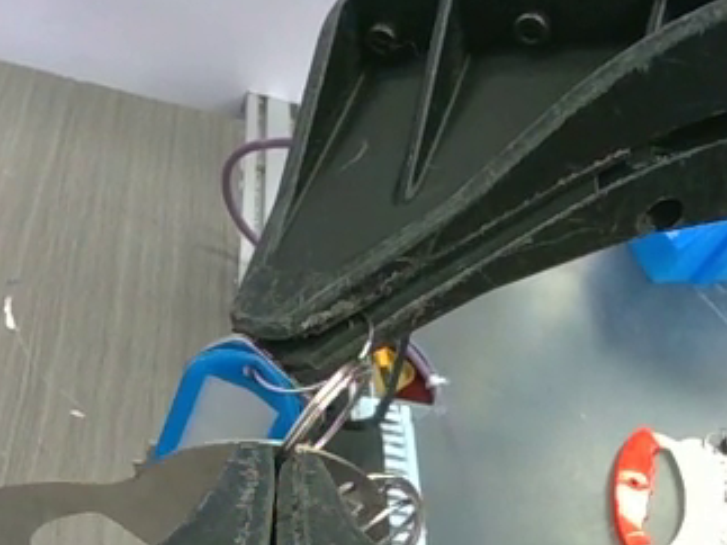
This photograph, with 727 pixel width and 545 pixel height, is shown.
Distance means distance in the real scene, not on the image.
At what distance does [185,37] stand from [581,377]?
1.429 ft

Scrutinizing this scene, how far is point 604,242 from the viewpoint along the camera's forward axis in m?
0.184

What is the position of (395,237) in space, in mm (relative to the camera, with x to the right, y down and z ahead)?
(5, -6, 164)

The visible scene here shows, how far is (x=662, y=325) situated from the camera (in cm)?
86.4

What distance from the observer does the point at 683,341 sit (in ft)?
2.809

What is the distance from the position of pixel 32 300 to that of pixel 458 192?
1.731ft

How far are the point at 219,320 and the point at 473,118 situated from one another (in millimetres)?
520

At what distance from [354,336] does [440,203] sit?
27 mm

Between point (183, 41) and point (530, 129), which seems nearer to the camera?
point (530, 129)

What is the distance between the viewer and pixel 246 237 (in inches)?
29.92

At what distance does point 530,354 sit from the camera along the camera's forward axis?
0.774 metres

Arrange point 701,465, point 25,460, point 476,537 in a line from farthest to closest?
point 701,465
point 476,537
point 25,460

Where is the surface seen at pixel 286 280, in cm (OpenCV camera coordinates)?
(-1.3, 0.2, 16.7)

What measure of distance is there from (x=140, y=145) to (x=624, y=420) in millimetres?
442

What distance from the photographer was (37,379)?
0.592 metres

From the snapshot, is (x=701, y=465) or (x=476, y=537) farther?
(x=701, y=465)

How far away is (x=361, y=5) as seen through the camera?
0.198 m

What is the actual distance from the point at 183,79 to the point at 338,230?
2.382 feet

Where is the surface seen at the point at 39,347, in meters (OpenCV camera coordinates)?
(-0.209, 0.048, 0.609)

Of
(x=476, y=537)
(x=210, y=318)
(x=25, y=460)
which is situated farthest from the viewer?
(x=210, y=318)

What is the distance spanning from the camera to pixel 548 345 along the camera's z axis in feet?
2.594

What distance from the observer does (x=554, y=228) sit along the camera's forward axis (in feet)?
0.577
